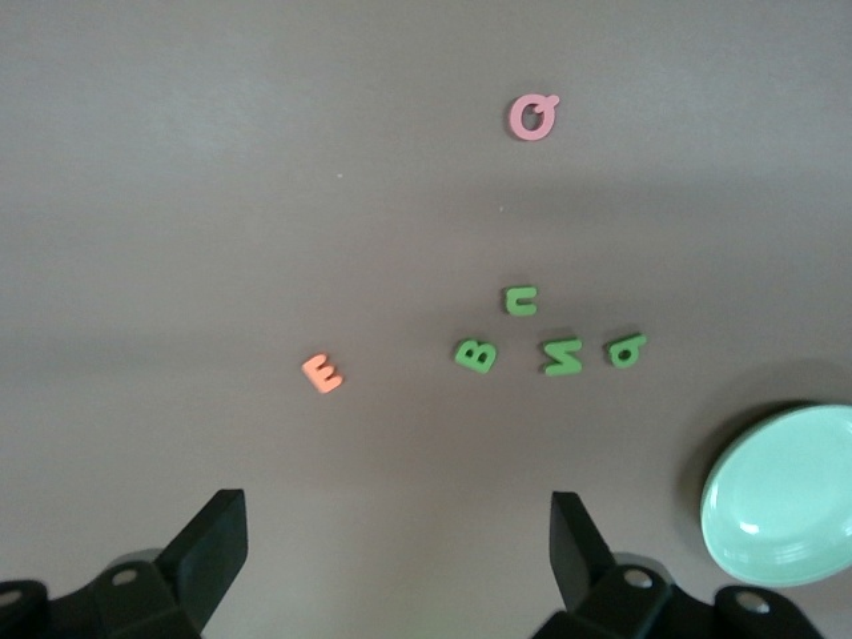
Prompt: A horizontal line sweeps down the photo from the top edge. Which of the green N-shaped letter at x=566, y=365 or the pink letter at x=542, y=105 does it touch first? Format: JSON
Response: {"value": "the pink letter"}

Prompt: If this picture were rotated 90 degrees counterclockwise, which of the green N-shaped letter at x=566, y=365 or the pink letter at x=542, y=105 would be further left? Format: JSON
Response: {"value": "the pink letter"}

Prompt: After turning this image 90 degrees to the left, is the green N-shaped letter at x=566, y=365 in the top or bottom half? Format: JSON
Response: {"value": "top"}

